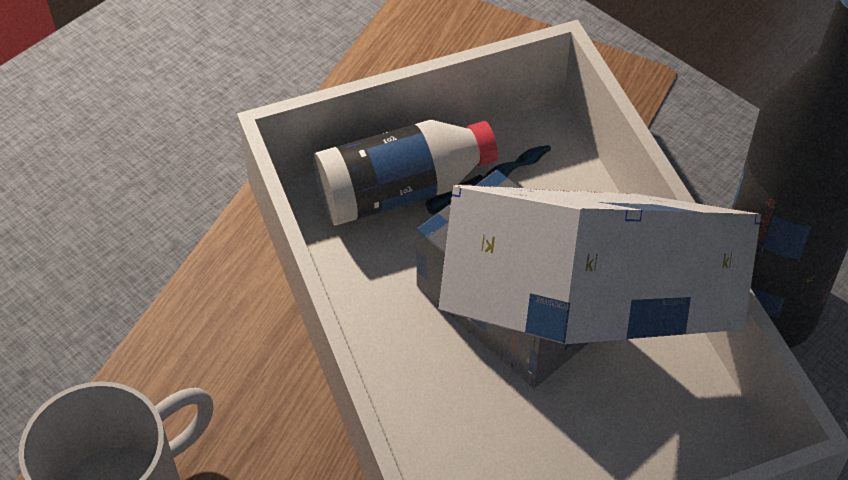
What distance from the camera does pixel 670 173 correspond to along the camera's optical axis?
914mm

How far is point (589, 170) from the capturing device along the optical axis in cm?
101.0

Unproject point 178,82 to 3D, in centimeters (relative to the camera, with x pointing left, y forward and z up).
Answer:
(19.3, 107.3, 12.4)

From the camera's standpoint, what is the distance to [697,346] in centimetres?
91.6

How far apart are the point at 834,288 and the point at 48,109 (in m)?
0.602

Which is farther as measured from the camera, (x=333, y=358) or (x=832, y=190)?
(x=333, y=358)

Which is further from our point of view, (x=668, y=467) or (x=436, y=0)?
(x=436, y=0)

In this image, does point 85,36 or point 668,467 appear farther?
point 85,36

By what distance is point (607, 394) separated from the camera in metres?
0.894

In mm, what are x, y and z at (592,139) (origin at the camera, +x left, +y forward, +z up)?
(-126, 1019, 75)

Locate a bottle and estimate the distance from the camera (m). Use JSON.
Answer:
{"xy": [399, 167], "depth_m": 0.946}

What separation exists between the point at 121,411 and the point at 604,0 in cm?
176.6

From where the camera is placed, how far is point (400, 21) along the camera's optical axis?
3.646 ft

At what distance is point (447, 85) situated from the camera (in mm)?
992

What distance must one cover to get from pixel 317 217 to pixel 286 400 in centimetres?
15.1

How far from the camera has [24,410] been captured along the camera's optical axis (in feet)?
2.934

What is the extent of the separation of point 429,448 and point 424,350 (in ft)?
0.243

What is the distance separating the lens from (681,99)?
105.9 centimetres
